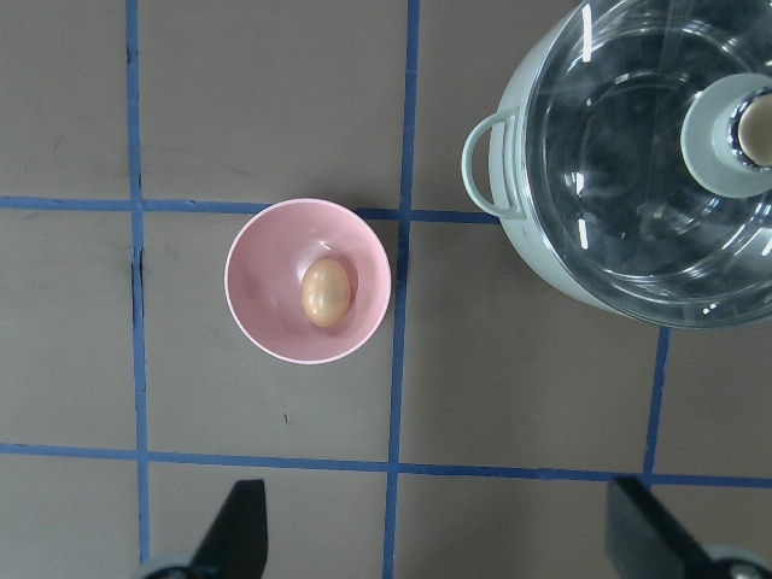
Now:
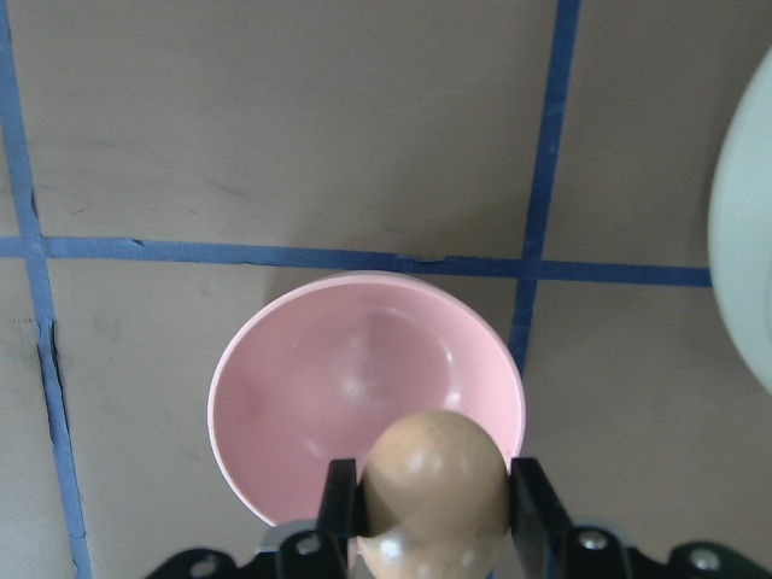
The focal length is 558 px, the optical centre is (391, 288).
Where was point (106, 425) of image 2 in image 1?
[165, 313]
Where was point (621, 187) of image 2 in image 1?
[449, 168]
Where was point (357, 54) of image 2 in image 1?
[307, 103]
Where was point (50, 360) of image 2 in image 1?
[137, 271]
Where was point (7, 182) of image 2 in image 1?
[127, 170]
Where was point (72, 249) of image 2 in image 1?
[157, 205]
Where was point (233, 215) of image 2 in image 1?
[243, 186]
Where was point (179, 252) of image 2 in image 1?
[213, 207]
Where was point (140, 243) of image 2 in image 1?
[193, 202]
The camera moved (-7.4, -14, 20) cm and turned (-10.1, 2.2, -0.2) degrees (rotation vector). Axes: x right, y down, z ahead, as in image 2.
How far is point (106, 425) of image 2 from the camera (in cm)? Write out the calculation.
In image 1: (165, 313)
Lens distortion: small
With the camera's turn undone = (165, 313) rotated by (10.1, -2.2, 0.2) degrees = (138, 213)
Disparity in y = 213 - 425 = -212 px
Pixels from centre = 213 - 288 = -75 px
Depth = (focal length · move down - pixels from centre · move ahead) / disparity = (558 · (-14) - (-75) · 20) / (-212) = (-7812 - (-1500)) / (-212) = -6312 / (-212) = 29.8 cm
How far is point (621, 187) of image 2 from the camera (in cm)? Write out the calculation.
In image 1: (449, 168)
Lens distortion: small
With the camera's turn undone = (449, 168) rotated by (10.1, -2.2, 0.2) degrees = (431, 61)
Disparity in x = 431 - 621 = -190 px
Pixels from centre = 431 - 391 = 40 px
Depth = (focal length · move right - pixels from centre · move ahead) / disparity = (558 · (-7.4) - 40 · 20) / (-190) = (-4129.2 - 800) / (-190) = -4929.2 / (-190) = 25.9 cm
